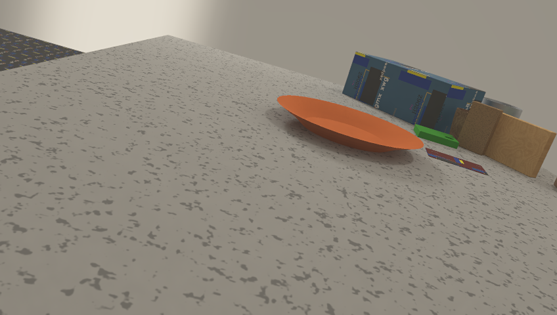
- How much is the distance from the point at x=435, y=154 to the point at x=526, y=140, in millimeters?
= 170
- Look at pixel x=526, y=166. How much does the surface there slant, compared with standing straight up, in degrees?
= 0
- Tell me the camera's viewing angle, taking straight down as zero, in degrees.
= 73
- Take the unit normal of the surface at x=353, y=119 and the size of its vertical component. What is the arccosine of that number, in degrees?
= 23
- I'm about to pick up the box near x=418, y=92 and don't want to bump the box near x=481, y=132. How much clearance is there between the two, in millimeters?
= 56
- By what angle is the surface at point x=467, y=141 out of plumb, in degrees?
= 0
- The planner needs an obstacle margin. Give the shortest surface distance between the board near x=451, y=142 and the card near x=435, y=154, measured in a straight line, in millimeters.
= 73
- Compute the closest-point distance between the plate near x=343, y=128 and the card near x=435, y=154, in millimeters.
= 33
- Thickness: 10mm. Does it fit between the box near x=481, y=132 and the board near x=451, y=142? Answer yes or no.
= No
